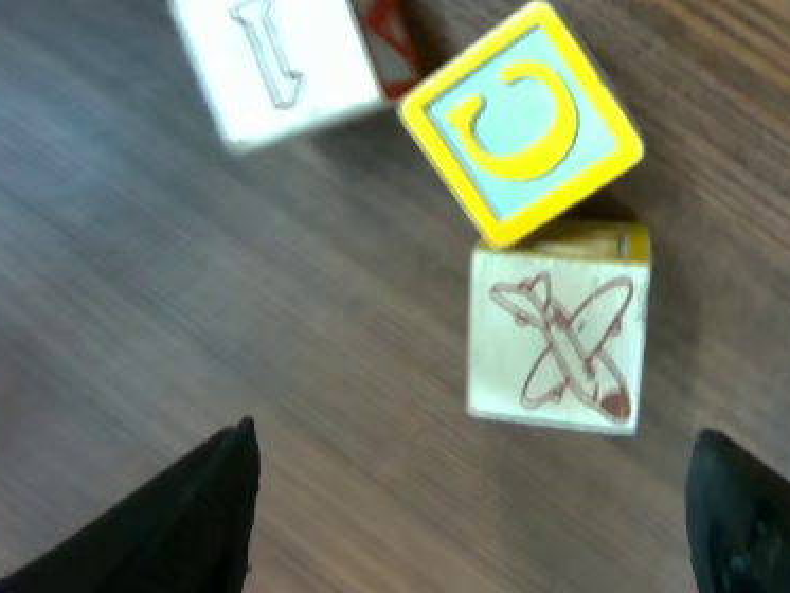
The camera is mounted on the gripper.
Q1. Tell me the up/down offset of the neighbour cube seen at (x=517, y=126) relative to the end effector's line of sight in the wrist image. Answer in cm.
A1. Up by 3.8cm

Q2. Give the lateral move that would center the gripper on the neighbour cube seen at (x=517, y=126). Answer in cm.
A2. Right by 0.7cm

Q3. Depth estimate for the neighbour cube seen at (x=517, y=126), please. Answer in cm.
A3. 10.8cm

